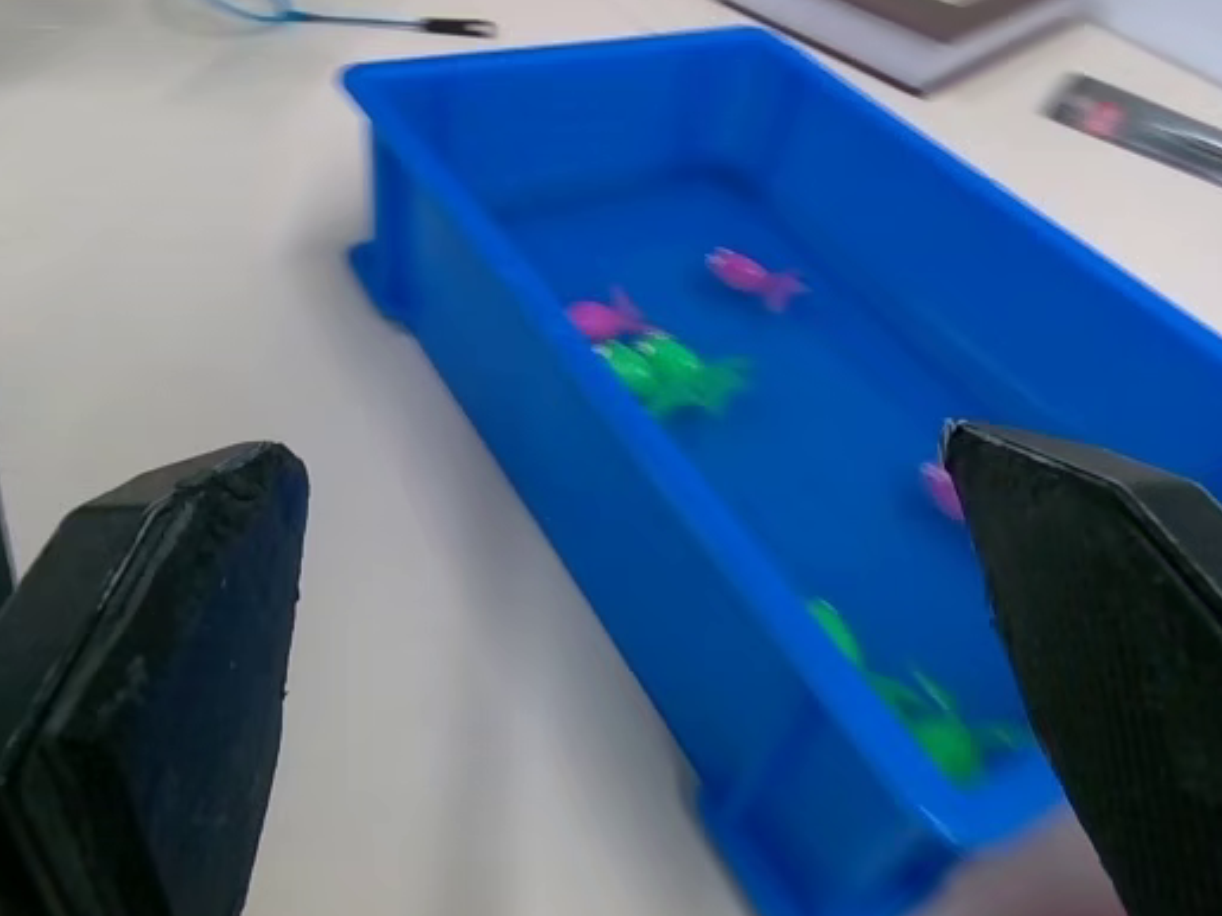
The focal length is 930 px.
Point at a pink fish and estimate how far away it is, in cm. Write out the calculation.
Position in the image: (734, 271)
Endpoints: (708, 266), (794, 294)
Size in the image = sqrt((794 - 708)^2 + (294 - 266)^2) = 90 px
Physical size ≈ 3.5 cm
Depth = focal length * physical size / size in the image = 930 * 3.5 / 90 = 36.2 cm
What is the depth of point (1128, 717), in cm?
6.8
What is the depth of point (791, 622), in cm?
17.8
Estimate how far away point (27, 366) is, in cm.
30.5
